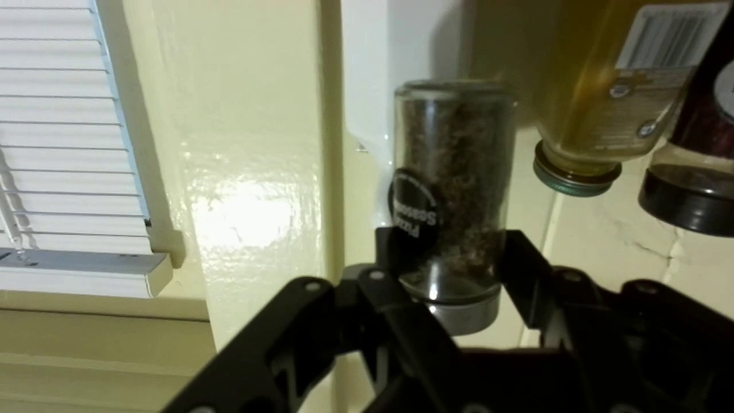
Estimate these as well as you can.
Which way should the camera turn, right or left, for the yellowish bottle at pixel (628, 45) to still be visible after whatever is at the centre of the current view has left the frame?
right

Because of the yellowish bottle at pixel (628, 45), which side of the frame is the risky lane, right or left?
right

